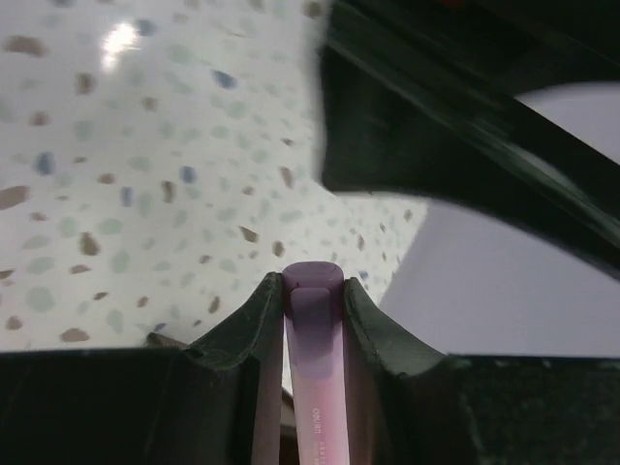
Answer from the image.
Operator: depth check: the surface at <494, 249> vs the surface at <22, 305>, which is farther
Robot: The surface at <494, 249>
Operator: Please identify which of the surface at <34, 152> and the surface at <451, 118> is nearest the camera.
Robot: The surface at <451, 118>
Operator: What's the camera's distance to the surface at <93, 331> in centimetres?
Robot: 30.9 centimetres
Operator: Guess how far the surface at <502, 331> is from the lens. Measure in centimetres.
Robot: 52.4 centimetres
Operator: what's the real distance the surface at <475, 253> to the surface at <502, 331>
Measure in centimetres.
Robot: 13.1 centimetres
